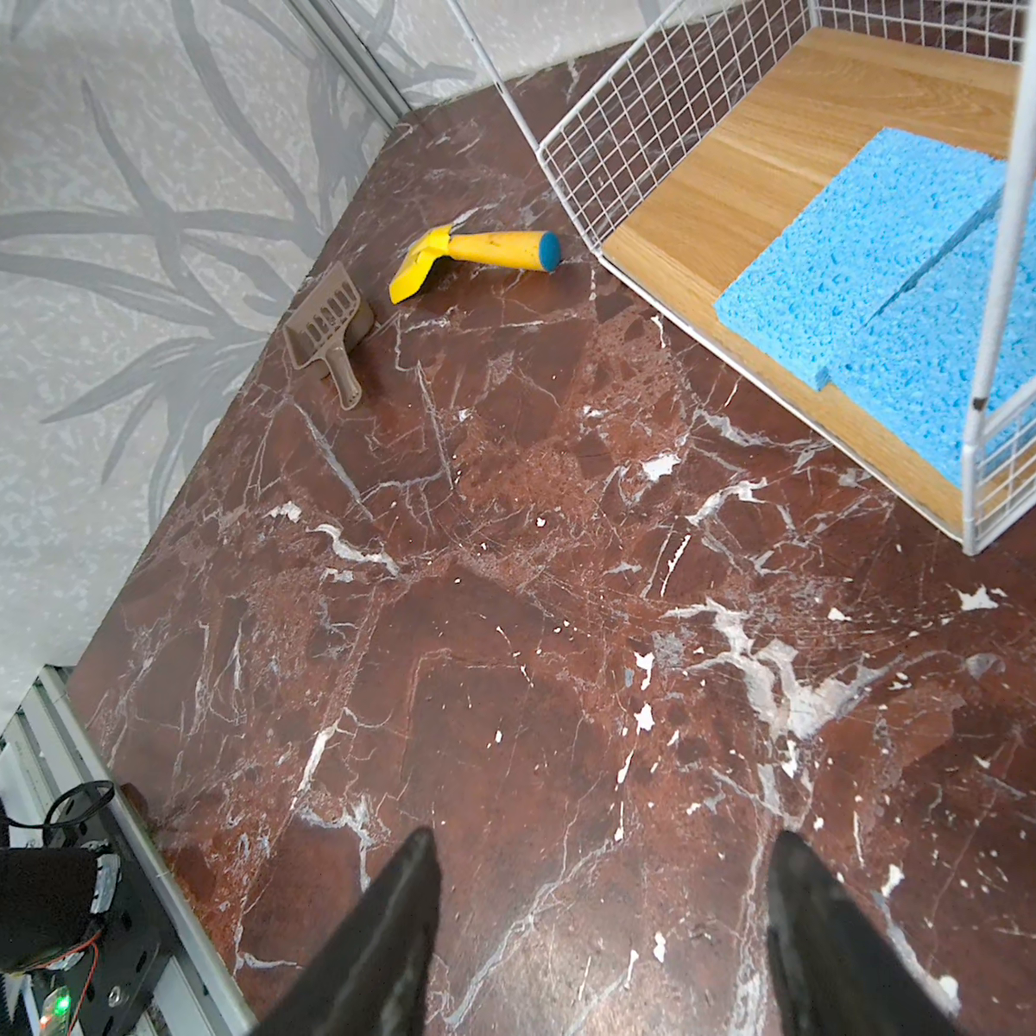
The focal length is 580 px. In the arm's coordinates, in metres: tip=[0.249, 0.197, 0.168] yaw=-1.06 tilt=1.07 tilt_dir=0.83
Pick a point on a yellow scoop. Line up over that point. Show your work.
Yellow scoop: at (521, 249)
Going straight down, the gripper lands at: (805, 864)
Error right in the picture ≈ -0.127 m
Error up in the picture ≈ 0.374 m
Picture right, in the arm's axes = (cos(yaw), sin(yaw)) = (cos(-1.06), sin(-1.06)) = (0.489, -0.872)
Picture up, in the arm's axes = (-sin(yaw), cos(yaw)) = (0.872, 0.489)
Move = error right · picture right + error up · picture up = -0.127 · (0.489, -0.872) + 0.374 · (0.872, 0.489) = (0.264, 0.294) m
New position = tip + move = (0.249, 0.197) + (0.264, 0.294) = (0.513, 0.491) m
Length of the move = √(0.264² + 0.294²) = 0.395 m
Already lined up (within 0.02 m)? 0.395 ≥ 0.02, so no
